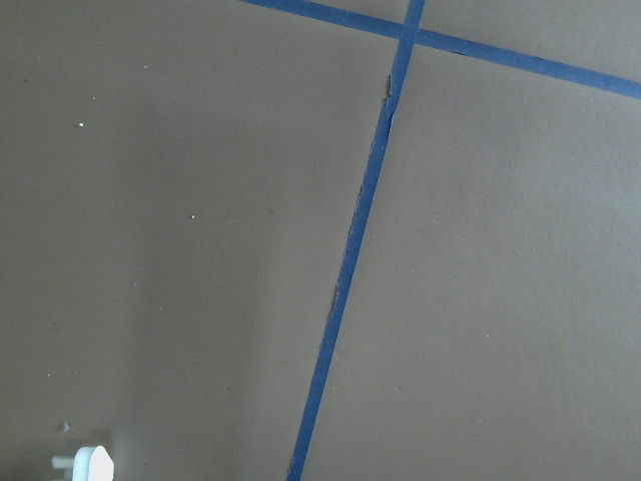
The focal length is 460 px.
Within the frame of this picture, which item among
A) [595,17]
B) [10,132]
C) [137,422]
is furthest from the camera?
[137,422]

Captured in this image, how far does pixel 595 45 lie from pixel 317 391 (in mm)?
305

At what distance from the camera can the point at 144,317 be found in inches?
13.32

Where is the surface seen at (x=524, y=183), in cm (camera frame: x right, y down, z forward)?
(13.9, -3.8, 31.9)

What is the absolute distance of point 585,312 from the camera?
0.329 meters

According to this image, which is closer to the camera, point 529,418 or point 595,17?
point 595,17

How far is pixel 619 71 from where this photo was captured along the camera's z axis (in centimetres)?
30.8

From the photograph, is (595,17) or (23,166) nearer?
(595,17)

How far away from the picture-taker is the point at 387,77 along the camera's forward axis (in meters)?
0.313

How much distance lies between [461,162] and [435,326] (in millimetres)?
117

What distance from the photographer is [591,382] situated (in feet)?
1.099

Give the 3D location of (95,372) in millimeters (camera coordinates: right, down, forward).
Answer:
(-168, 99, 345)

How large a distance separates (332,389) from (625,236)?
0.233m

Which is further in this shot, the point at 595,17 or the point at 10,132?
the point at 10,132

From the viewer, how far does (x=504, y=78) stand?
310mm

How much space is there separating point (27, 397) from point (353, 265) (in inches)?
10.46

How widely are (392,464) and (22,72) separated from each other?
386mm

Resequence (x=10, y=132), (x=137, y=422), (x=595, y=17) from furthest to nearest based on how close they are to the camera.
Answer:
(x=137, y=422), (x=10, y=132), (x=595, y=17)

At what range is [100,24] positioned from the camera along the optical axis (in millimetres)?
314

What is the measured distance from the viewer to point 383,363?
338 millimetres

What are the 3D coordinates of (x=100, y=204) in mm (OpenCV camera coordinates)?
(-157, -24, 329)

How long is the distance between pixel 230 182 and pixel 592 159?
24.9 centimetres

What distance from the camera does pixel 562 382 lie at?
0.335m
